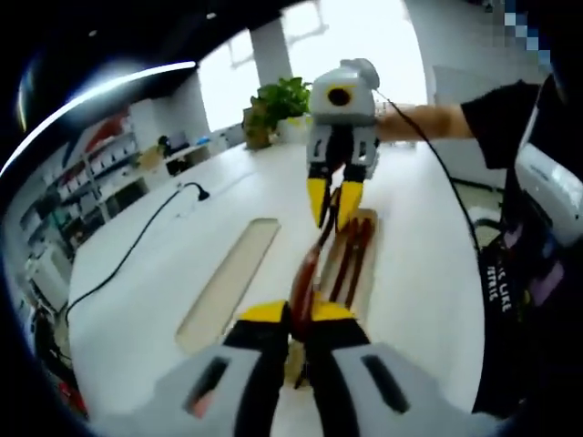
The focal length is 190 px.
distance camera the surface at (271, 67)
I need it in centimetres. 221 cm.
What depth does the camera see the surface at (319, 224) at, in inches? 7 in.
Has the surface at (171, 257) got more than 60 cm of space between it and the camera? Nope.
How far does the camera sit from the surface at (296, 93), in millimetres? 827 mm.
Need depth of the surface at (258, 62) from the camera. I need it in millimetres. 2217 mm.
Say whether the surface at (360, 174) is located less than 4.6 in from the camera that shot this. Nope.
